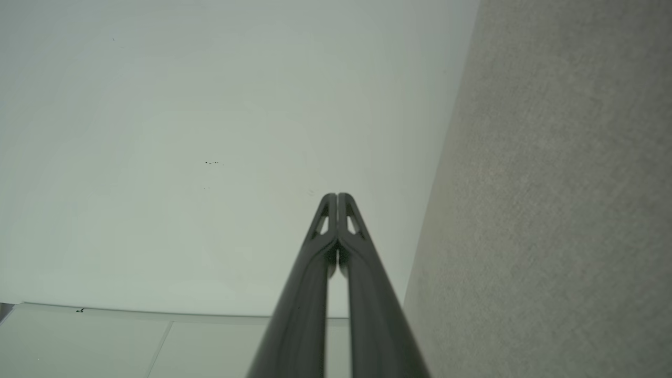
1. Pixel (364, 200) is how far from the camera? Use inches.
About 26.8 inches
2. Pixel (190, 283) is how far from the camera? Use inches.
About 32.8 inches
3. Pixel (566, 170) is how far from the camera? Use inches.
About 5.9 inches
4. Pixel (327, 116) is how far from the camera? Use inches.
About 22.0 inches
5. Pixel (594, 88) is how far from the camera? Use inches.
About 5.2 inches
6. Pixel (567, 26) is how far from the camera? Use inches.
About 5.8 inches
